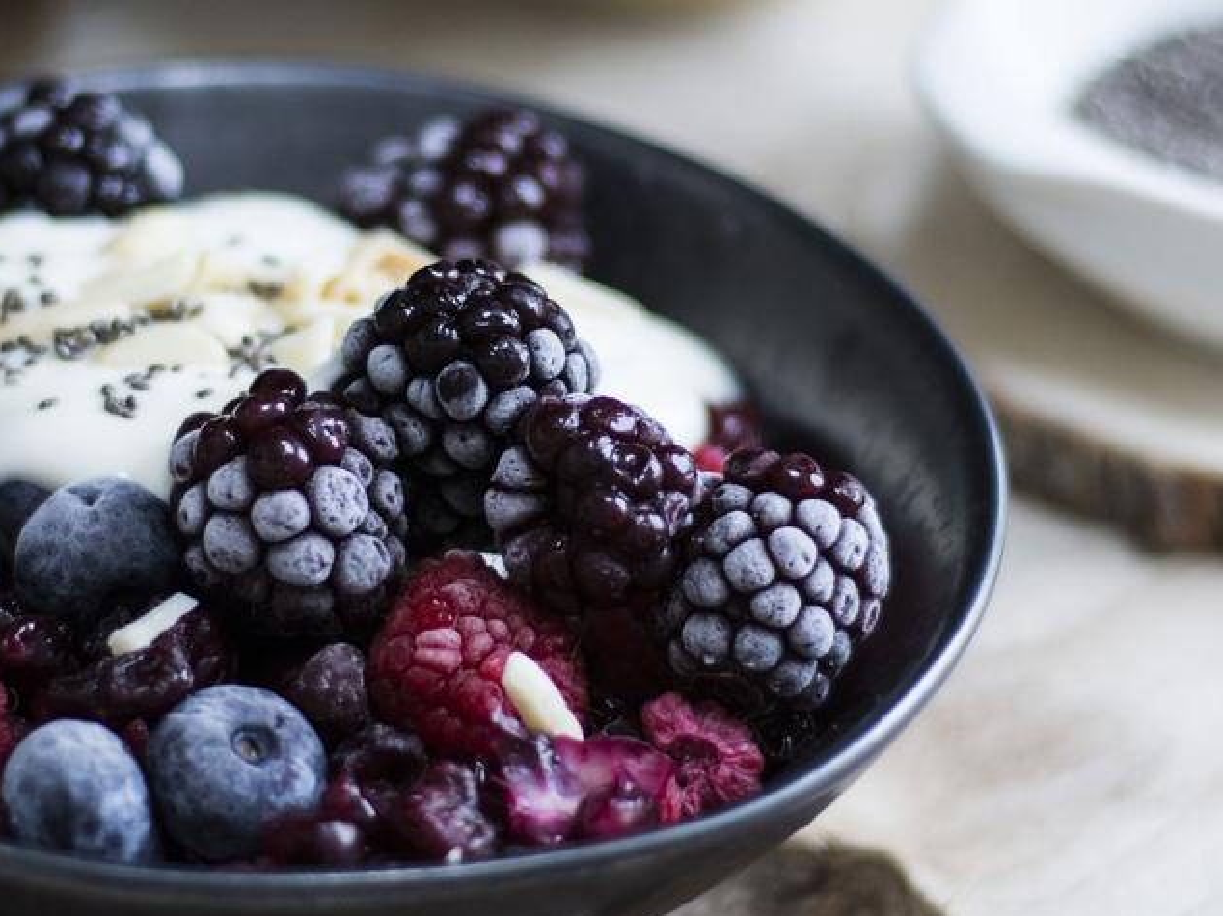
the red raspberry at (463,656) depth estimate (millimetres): 235
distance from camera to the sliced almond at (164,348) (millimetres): 264
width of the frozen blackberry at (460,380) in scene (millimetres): 22
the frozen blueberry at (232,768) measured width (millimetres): 14
